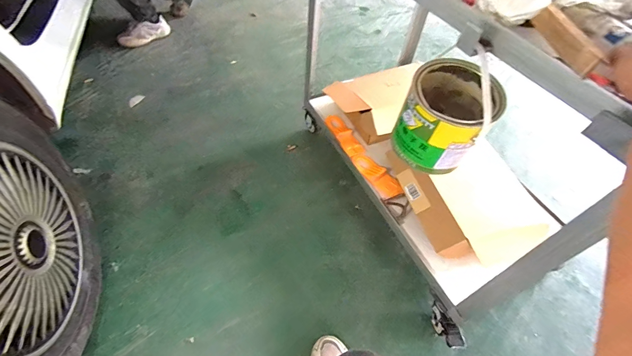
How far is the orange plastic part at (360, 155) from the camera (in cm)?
106.4
